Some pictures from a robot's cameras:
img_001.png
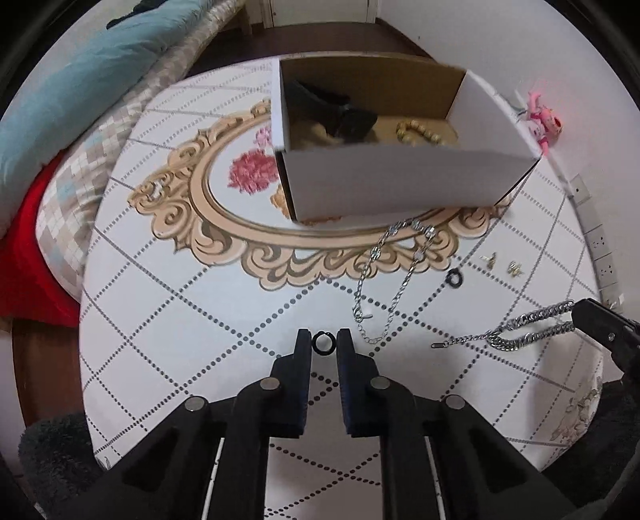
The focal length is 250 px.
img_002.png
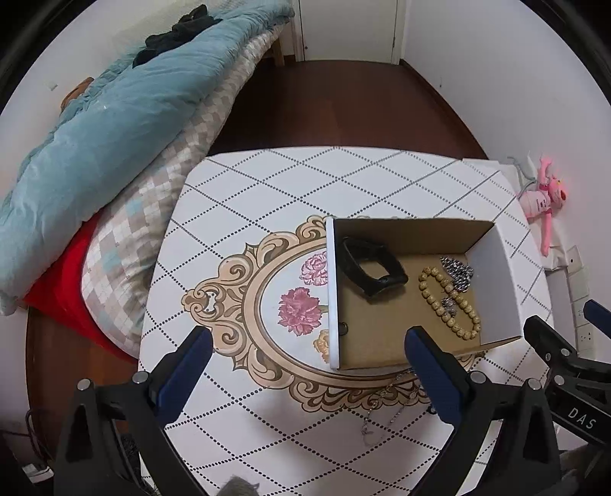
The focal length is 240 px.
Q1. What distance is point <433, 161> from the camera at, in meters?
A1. around 0.310 metres

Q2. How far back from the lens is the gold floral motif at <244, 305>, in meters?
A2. around 0.237 metres

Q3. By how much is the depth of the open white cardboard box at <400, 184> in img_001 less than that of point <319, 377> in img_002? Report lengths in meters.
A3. 0.064 metres

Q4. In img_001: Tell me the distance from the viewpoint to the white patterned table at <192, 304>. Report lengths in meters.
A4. around 0.154 metres

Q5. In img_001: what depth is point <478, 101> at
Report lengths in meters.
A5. around 0.146 metres

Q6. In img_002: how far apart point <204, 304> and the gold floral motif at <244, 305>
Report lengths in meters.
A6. around 0.047 metres

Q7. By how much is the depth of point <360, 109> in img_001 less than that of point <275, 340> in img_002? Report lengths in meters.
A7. 0.065 metres

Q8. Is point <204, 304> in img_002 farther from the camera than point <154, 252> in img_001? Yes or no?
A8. yes

